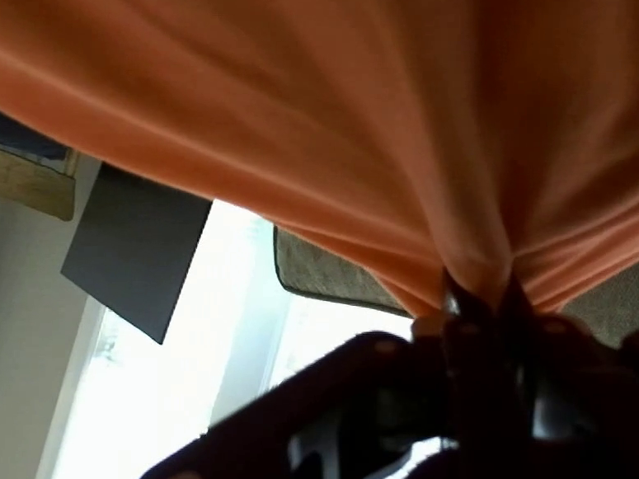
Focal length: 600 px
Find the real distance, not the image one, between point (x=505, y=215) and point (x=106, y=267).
approx. 40.0 inches

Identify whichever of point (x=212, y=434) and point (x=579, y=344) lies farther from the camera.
point (x=579, y=344)

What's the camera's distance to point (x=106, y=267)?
approx. 42.1 inches

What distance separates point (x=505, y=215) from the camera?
approx. 5.4 inches

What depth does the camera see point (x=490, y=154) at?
approx. 5.3 inches

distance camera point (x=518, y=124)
approx. 5.2 inches

